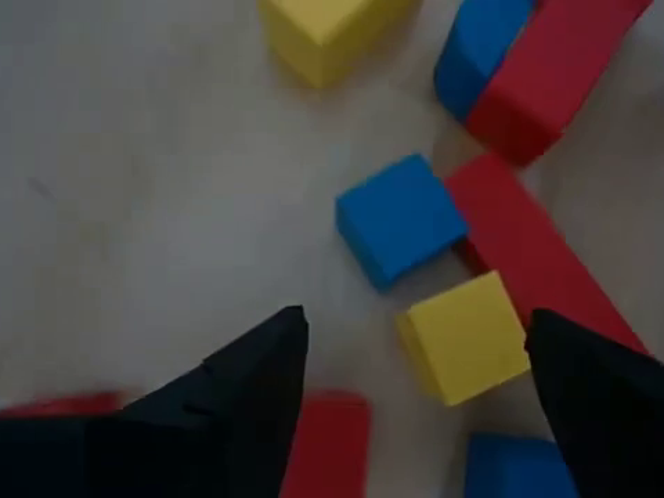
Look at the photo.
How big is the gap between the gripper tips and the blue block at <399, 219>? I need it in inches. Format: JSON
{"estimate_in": 1.4}
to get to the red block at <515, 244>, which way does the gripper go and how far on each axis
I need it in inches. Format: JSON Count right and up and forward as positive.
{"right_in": 1.5, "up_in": 0.2, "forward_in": 1.8}
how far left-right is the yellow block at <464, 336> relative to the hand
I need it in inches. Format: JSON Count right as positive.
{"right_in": 0.7}
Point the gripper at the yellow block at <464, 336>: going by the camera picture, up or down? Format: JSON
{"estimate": "down"}
